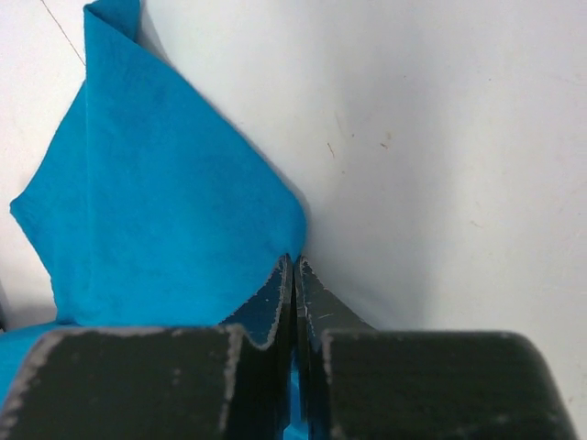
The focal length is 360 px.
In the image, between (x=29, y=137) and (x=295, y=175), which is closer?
(x=295, y=175)

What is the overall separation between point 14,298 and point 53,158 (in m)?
0.134

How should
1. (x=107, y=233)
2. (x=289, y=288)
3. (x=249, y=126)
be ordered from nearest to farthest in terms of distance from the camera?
1. (x=289, y=288)
2. (x=249, y=126)
3. (x=107, y=233)

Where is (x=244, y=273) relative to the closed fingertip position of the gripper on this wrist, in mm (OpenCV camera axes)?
(-23, 7, 17)

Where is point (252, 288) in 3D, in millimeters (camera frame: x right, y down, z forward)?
(-21, 31, 167)

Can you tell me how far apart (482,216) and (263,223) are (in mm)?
84

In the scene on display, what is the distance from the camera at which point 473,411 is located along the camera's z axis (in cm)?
2.9

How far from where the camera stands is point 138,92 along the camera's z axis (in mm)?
162

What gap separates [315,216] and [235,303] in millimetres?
63

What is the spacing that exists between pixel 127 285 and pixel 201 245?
0.209ft

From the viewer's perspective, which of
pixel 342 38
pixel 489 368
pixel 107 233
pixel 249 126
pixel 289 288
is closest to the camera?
pixel 489 368

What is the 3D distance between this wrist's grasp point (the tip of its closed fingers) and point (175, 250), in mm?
68

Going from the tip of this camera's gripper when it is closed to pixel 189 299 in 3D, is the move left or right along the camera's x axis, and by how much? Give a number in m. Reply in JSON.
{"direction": "left", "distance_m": 0.055}

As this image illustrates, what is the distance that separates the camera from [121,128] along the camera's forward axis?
0.561ft

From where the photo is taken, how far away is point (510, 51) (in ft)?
0.349

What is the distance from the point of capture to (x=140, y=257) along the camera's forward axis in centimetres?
19.2

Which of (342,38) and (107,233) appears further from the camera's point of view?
(107,233)

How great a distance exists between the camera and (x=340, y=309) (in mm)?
89

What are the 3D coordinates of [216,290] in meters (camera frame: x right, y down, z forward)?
(-0.040, 0.033, 0.177)

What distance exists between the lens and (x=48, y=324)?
0.238 meters

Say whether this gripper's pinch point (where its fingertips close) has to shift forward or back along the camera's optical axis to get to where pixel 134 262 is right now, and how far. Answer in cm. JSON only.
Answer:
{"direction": "forward", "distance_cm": 4.6}

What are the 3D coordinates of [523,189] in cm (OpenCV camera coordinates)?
(7.2, -1.1, 11.3)

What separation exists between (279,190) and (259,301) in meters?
0.063

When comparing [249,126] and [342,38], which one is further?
[249,126]

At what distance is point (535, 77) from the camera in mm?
105

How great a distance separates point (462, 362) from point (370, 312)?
11.7 centimetres

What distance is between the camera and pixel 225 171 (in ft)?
0.512
